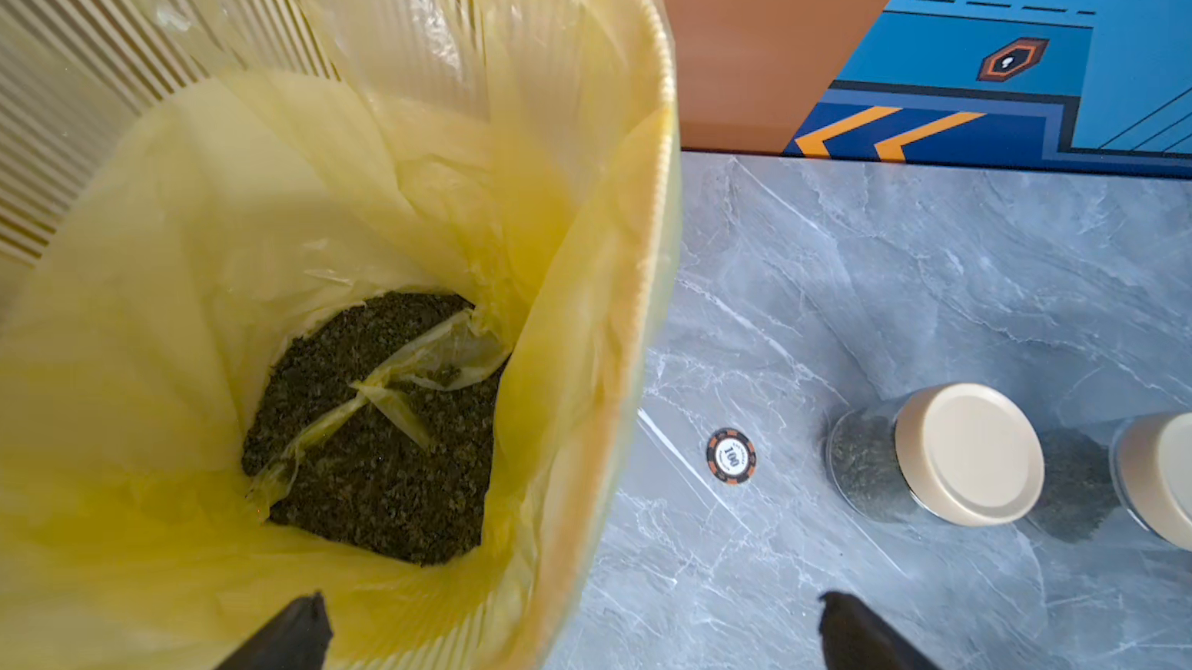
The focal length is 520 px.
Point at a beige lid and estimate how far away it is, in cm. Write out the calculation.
Pixel: (971, 456)
Endpoints: (900, 463), (1040, 445)
Span in pixels = sqrt((1040 - 900)^2 + (463 - 445)^2) = 141 px
Real span: about 8.9 cm
Distance = focal length * real span / span in pixels = 520 * 8.9 / 141 = 32.8 cm
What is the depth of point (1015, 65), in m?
0.42
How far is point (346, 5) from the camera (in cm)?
19.4
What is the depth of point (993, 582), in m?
0.41
